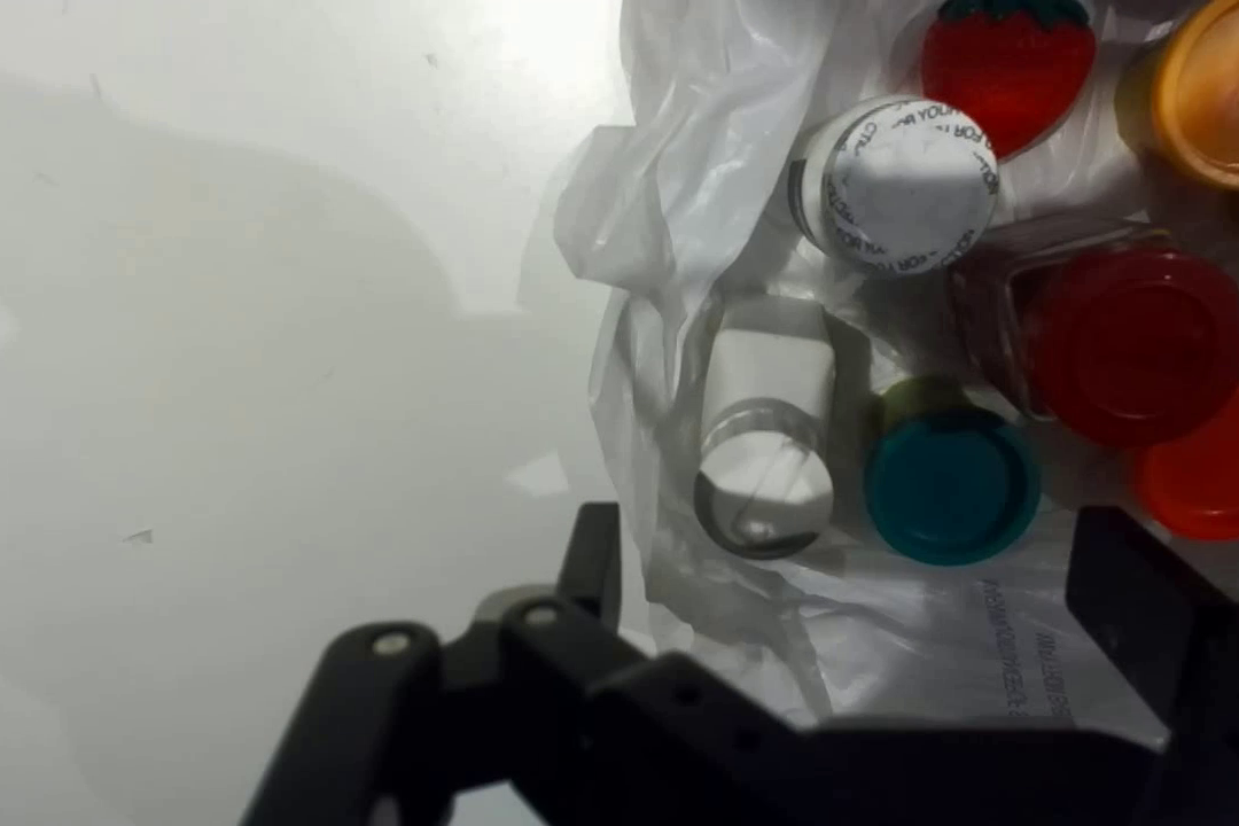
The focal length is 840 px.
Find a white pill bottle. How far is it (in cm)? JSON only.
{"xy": [911, 191], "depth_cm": 19.7}
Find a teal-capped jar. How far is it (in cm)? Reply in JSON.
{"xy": [952, 486], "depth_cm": 25.5}
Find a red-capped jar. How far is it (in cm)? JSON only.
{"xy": [1142, 345], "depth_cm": 18.0}
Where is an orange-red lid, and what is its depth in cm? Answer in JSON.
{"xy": [1238, 458], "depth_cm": 23.9}
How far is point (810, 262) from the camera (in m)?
0.279
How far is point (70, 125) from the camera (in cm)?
29.5
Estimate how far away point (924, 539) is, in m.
0.260
